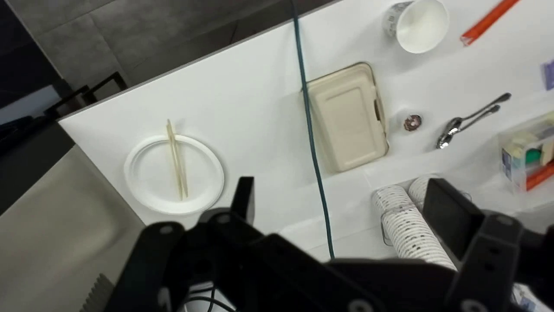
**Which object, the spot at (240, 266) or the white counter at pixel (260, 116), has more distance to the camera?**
The white counter at pixel (260, 116).

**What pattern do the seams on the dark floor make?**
a tile grid

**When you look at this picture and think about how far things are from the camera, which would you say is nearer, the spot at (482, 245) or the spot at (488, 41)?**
The spot at (482, 245).

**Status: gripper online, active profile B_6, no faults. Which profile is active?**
B_6

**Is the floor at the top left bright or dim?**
dim

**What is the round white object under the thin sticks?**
a plate

